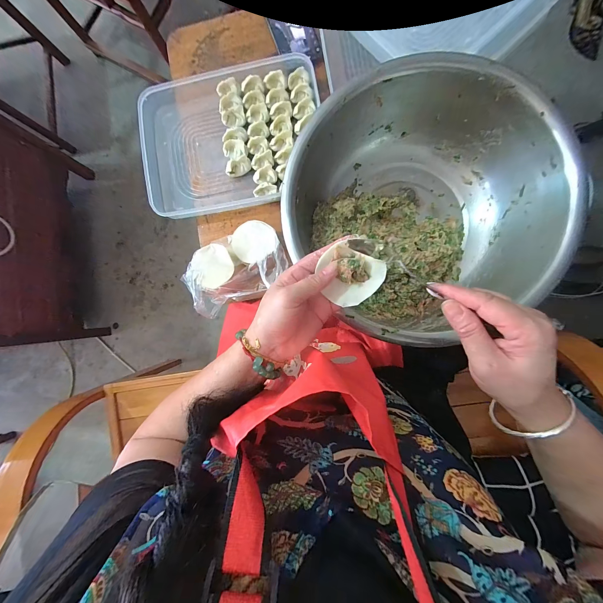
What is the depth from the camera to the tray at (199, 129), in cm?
50.1
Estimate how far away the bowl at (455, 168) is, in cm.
41.1
